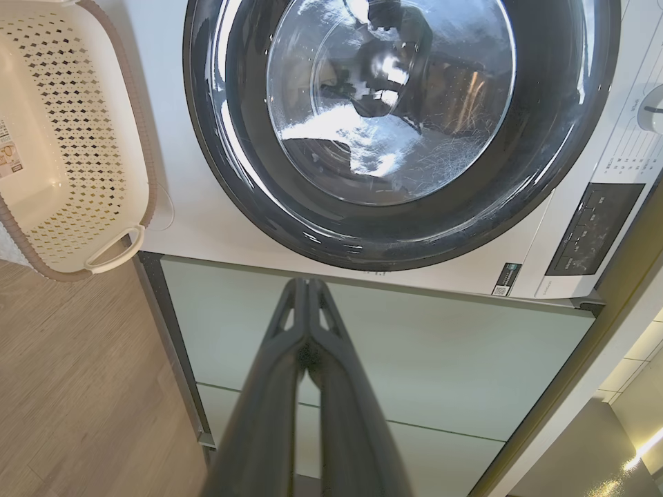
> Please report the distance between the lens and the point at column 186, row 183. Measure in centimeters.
53.2 centimeters.
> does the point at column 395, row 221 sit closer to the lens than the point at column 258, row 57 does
Nope.
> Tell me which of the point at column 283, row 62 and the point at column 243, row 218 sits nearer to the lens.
The point at column 283, row 62.
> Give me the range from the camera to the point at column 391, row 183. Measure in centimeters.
48.2 centimeters.
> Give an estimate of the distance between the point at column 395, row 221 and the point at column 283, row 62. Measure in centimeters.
25.9 centimeters.
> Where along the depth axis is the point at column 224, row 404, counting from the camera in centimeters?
90.9 centimeters.
